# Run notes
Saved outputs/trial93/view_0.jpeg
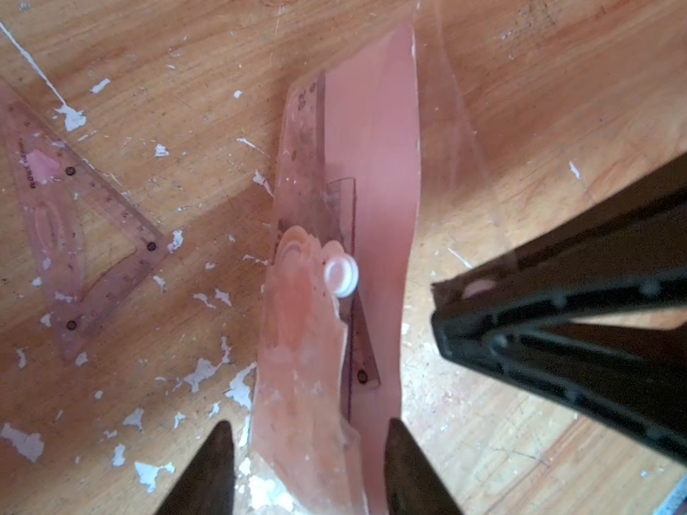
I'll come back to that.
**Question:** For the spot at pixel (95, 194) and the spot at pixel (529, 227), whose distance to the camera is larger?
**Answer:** The spot at pixel (529, 227)

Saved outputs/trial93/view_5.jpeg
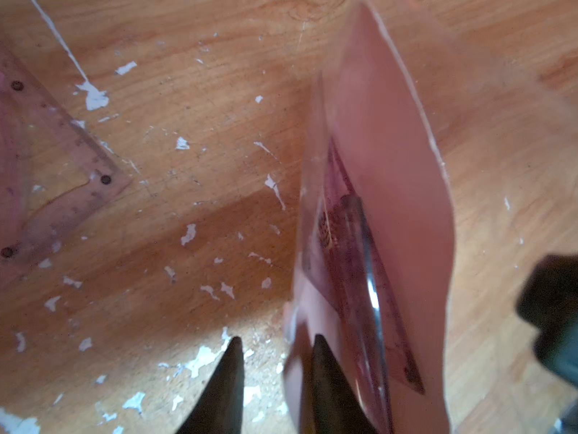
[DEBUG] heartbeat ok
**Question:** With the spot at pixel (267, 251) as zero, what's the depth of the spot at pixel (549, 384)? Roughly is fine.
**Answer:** 91 mm

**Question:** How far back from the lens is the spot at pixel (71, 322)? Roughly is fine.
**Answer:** 106 mm

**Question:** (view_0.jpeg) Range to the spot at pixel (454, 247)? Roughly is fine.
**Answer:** 209 mm

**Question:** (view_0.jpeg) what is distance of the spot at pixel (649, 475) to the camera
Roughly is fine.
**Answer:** 232 mm

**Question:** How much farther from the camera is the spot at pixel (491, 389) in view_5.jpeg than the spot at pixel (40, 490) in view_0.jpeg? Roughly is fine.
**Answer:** 67 mm

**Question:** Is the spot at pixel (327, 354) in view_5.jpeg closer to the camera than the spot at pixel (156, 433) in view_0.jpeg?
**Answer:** Yes

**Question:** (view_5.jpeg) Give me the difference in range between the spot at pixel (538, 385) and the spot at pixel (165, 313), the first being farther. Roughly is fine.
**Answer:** 105 mm

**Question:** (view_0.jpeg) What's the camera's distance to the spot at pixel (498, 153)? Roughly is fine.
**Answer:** 226 mm

